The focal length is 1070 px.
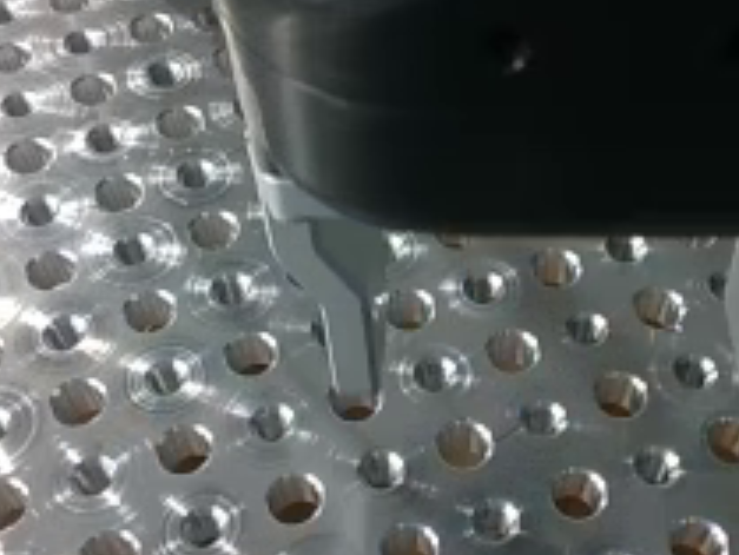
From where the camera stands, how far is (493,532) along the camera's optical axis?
0.166m

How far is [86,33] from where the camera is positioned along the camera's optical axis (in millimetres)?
234

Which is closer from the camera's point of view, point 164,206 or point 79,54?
point 164,206

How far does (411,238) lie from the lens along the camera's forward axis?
19.9 centimetres

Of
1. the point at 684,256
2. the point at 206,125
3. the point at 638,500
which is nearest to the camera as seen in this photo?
the point at 638,500

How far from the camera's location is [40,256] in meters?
0.200

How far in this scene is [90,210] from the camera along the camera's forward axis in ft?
0.676

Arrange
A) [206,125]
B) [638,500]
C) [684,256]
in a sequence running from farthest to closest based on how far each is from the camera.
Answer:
[206,125]
[684,256]
[638,500]

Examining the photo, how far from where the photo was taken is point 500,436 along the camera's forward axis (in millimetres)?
174

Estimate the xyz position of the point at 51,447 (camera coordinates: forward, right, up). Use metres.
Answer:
(0.178, -0.050, -0.027)

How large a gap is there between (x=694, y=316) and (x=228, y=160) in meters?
0.093

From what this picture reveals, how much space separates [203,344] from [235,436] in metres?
0.019

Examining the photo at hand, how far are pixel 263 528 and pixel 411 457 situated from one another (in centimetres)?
2.6

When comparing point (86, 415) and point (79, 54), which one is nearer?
point (86, 415)

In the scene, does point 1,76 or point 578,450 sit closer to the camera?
point 578,450

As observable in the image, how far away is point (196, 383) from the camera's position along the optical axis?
183 mm

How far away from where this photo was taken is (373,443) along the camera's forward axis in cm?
17.5

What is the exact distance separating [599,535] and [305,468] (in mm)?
48

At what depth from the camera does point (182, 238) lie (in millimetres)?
201

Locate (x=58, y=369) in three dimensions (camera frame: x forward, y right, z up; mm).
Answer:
(186, -51, -15)

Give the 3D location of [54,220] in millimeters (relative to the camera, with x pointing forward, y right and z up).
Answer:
(205, -57, 10)

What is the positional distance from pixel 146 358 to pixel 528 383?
0.212 ft
